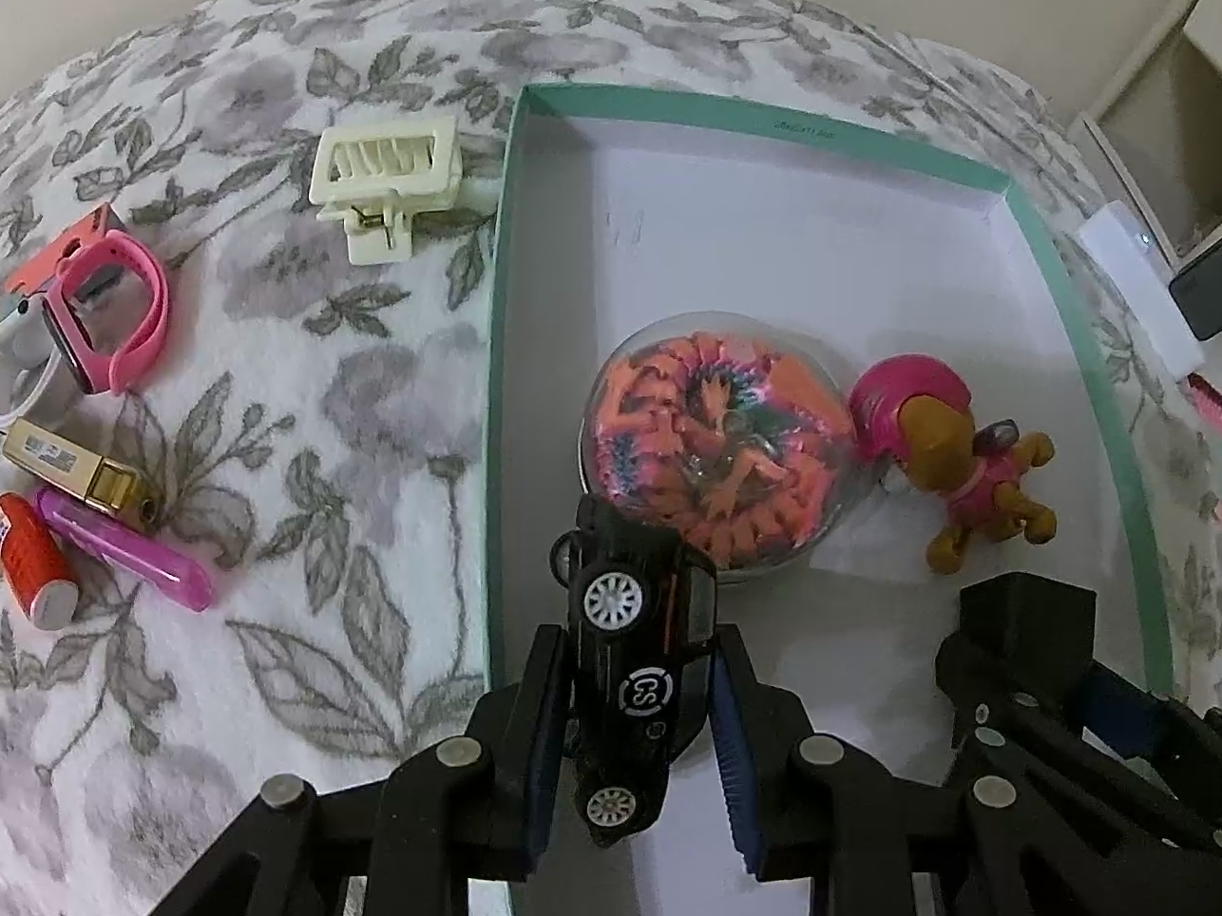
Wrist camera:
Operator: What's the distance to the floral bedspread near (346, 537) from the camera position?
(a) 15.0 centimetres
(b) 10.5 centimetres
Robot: (a)
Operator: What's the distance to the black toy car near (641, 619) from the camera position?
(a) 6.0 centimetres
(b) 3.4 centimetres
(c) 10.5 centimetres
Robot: (c)
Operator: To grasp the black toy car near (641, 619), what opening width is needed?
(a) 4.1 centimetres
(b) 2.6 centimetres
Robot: (b)
